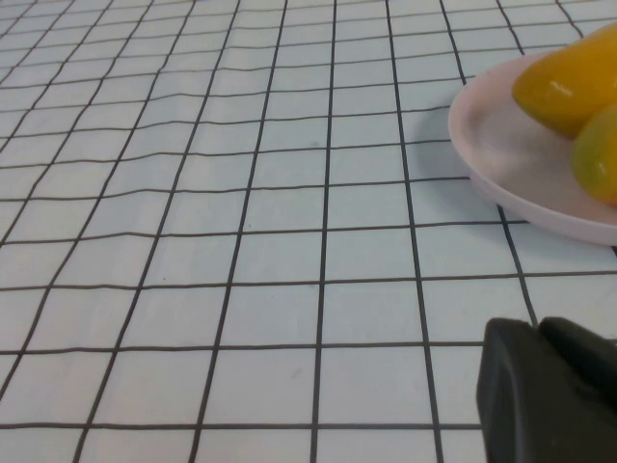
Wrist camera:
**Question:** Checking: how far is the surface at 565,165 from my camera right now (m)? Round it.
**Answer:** 0.34

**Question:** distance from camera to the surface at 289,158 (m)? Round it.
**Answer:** 0.39

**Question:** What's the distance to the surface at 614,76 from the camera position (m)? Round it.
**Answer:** 0.32

